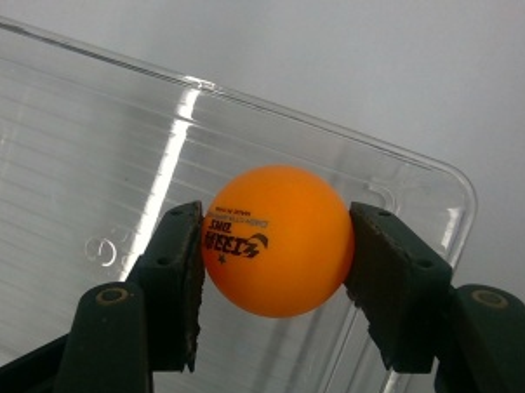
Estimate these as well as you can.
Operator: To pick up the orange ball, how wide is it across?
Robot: Roughly 3.4 centimetres.
